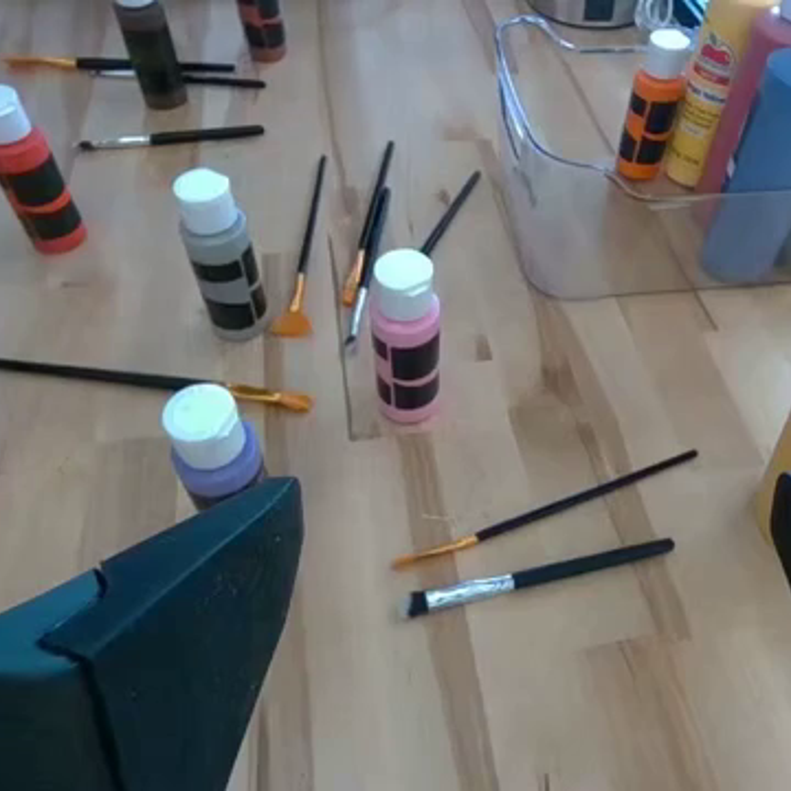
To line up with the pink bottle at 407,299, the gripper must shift left.
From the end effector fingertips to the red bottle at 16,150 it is 16.9 inches.
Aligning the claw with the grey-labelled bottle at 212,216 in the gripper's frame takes 5.8 inches to the left and 0.5 inches up.
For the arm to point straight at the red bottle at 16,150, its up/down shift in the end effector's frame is 1.7 inches up.
